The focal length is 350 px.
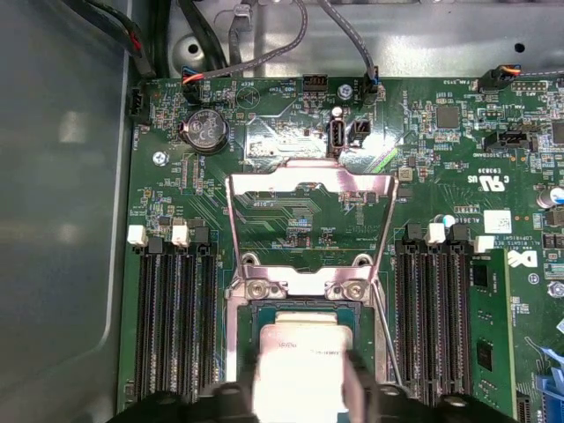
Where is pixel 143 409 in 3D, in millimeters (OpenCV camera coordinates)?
(-37, 52, 93)

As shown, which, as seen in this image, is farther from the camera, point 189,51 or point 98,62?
point 189,51

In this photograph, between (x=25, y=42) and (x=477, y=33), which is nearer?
(x=25, y=42)

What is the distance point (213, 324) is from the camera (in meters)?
0.166

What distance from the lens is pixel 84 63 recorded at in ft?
0.471

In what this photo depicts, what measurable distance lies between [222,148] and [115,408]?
0.137 metres

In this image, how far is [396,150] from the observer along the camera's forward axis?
0.575 feet

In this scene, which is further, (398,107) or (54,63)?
(398,107)

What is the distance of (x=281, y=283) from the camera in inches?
6.42

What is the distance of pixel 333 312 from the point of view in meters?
0.160

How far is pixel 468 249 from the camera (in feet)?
0.524

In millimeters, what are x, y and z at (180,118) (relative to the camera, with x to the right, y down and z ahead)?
(-53, -51, 180)

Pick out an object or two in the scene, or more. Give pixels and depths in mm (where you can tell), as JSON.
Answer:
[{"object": "cpu cover", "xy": [256, 182], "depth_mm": 127}, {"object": "thin wire locking lever", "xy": [388, 338]}]

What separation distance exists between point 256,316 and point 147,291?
0.177ft

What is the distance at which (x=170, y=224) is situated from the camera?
17.4 centimetres

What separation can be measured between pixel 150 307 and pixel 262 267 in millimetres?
58

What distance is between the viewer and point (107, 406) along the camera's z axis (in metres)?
0.161
